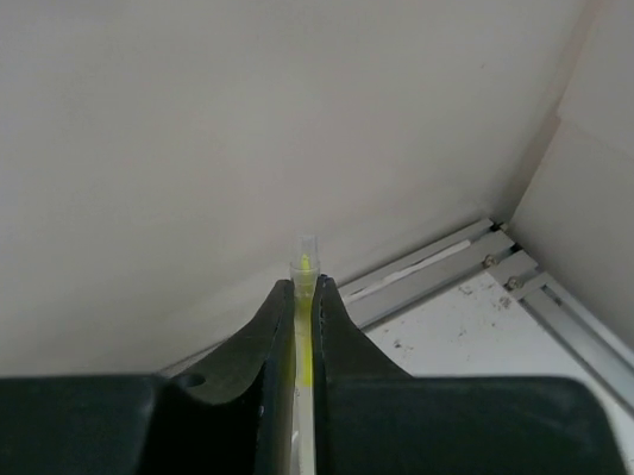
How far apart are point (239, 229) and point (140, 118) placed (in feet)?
0.33

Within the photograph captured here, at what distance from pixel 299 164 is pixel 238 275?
0.09 metres

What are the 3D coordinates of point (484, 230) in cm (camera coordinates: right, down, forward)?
(16.6, -0.7, 46.2)

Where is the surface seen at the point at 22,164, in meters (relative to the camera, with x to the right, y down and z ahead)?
(-0.115, -0.028, 0.183)

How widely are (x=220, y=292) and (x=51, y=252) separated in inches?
4.67

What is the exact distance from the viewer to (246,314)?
1.183 ft

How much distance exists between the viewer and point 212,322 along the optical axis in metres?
0.34

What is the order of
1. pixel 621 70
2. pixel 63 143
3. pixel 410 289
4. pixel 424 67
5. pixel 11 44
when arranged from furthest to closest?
1. pixel 410 289
2. pixel 621 70
3. pixel 424 67
4. pixel 63 143
5. pixel 11 44

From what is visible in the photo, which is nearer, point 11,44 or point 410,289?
point 11,44

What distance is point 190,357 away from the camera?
0.36 m

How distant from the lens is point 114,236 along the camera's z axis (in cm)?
23.6

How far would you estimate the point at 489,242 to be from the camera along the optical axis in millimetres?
452

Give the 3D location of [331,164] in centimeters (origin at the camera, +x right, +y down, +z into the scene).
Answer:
(0.9, -4.4, 28.3)

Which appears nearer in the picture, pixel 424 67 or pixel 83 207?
pixel 83 207

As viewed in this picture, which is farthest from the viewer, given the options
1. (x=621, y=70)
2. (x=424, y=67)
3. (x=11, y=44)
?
(x=621, y=70)

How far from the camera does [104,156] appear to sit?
0.20 m

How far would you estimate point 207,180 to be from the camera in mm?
241

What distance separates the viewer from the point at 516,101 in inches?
13.31

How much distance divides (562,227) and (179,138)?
347 mm

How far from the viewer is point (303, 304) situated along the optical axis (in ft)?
0.39

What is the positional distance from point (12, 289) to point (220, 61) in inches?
5.83

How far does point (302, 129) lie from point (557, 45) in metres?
0.20

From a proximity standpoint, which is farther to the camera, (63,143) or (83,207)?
(83,207)
